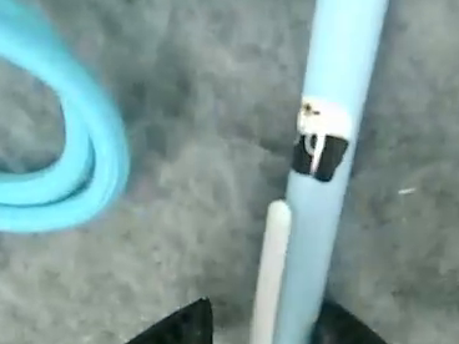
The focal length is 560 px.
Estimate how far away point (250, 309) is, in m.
0.126
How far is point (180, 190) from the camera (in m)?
0.114
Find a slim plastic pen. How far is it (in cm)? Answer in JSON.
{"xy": [349, 34], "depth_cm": 9.6}
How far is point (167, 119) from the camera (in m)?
0.108
